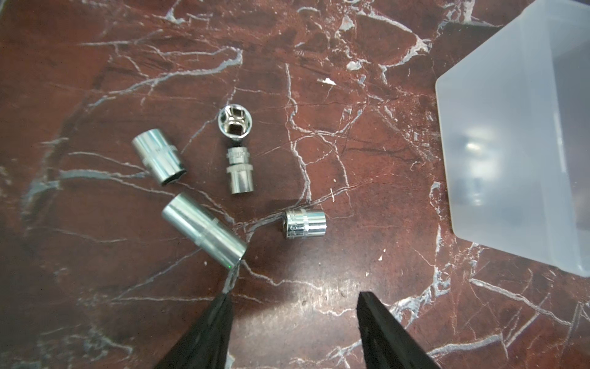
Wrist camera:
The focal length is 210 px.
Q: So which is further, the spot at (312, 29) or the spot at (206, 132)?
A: spot at (312, 29)
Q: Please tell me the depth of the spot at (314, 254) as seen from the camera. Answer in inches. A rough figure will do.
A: 6
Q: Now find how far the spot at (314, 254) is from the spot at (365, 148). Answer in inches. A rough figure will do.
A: 3
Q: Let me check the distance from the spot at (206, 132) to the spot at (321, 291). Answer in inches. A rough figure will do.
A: 5
